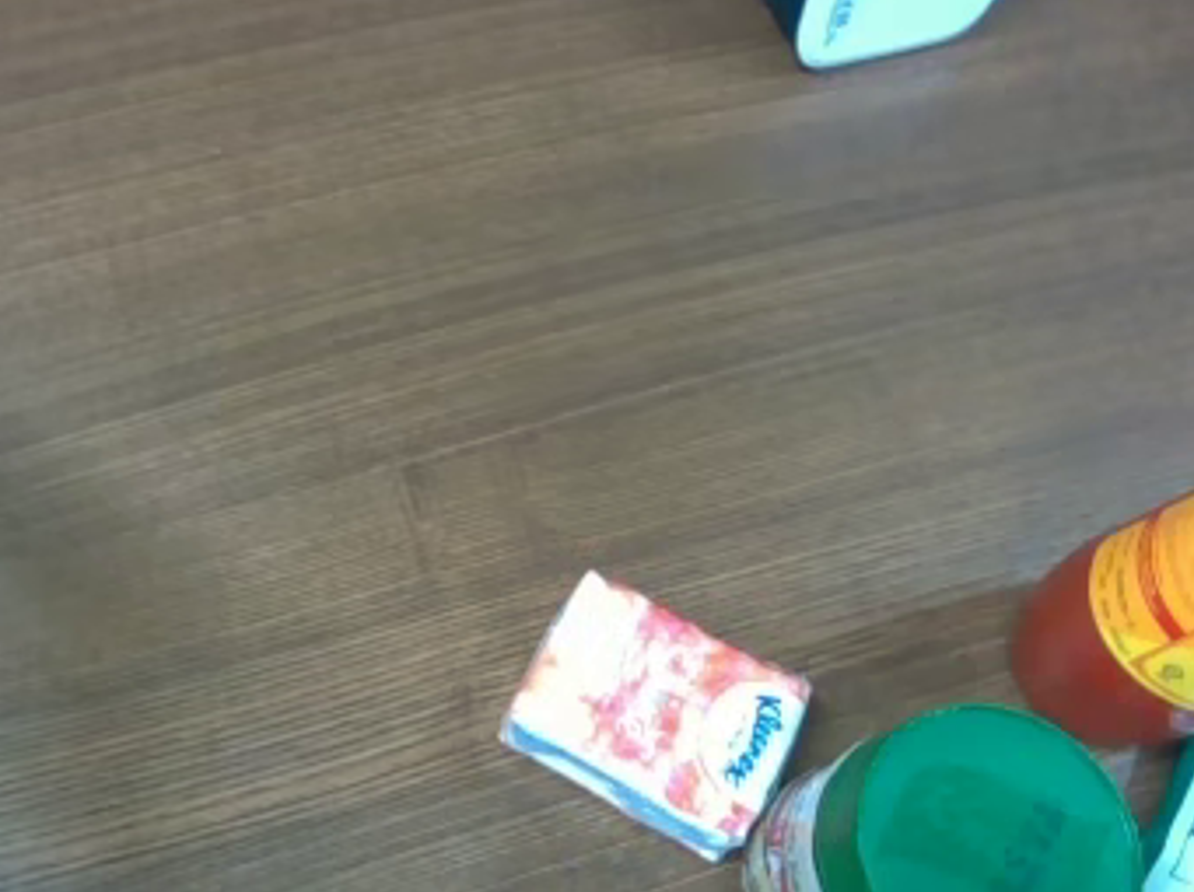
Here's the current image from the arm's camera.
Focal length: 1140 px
the small red-and-white tissue packet - width (cm) = 7.4
the small red-and-white tissue packet depth from viewpoint (cm) = 31.6
